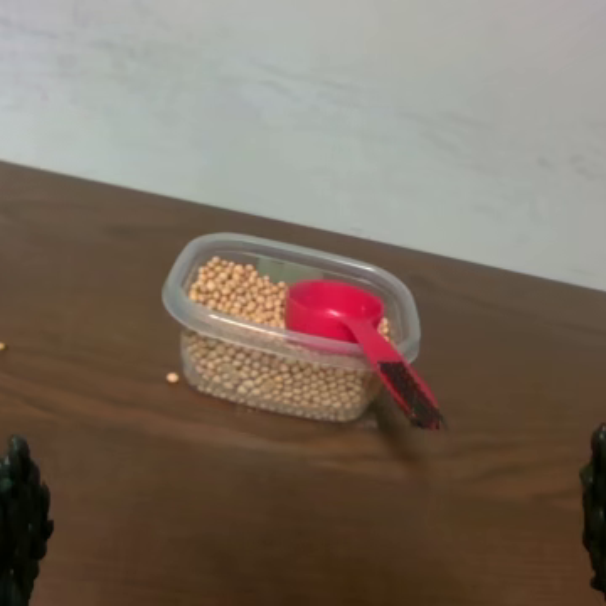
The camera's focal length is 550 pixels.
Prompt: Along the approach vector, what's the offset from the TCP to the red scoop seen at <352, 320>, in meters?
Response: 0.221 meters

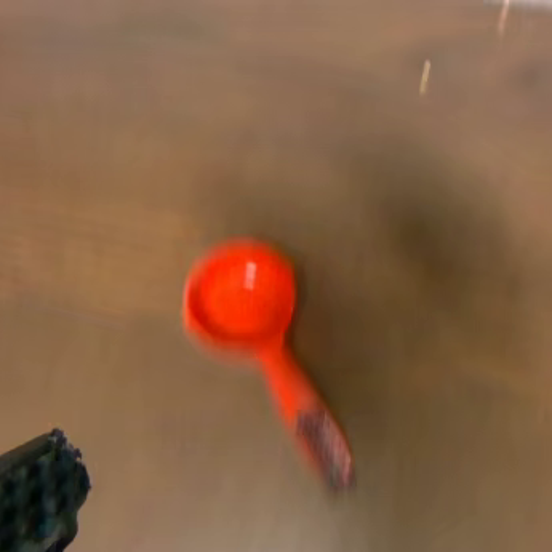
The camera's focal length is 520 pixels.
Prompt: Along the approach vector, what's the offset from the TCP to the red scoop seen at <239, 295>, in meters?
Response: 0.215 meters

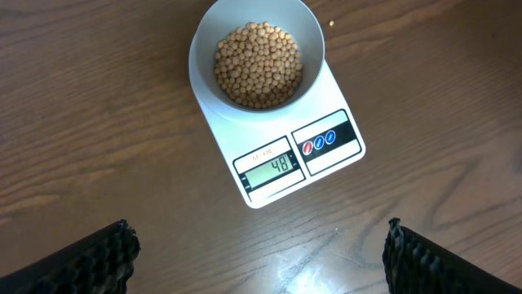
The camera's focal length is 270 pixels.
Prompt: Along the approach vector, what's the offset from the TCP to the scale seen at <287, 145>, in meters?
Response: 0.198 meters

